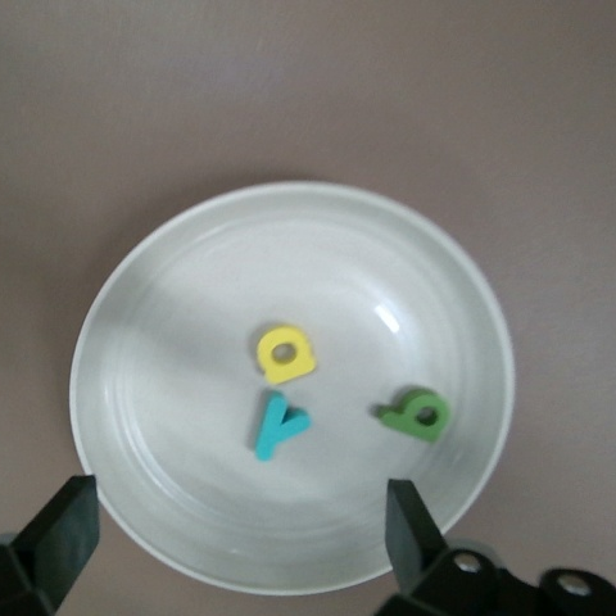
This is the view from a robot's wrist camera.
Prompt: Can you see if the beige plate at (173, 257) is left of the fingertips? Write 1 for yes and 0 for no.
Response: 1

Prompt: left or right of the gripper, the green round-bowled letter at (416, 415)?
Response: right

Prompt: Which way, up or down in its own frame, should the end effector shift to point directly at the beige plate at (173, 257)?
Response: up

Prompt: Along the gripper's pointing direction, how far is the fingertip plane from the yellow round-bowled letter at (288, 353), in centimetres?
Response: 7.5

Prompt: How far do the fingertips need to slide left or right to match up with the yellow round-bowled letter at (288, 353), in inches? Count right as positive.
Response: +0.6

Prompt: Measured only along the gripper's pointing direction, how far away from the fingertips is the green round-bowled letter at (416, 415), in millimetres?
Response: 81

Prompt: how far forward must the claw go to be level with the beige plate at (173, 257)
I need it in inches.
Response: 2.2

